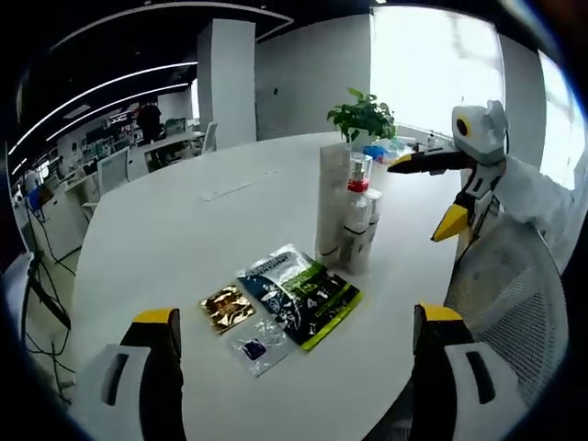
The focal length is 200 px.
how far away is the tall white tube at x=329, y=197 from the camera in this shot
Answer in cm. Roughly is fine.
The depth is 23 centimeters.
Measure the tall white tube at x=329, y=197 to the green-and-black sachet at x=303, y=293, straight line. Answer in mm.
approx 137 millimeters
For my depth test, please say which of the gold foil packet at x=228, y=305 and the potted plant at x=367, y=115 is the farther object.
The potted plant, it's more distant.
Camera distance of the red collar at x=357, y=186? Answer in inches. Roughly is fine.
That's 10 inches.
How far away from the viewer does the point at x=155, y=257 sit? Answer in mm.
It's roughly 308 millimeters from the lens.
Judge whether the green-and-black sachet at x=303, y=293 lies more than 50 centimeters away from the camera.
no
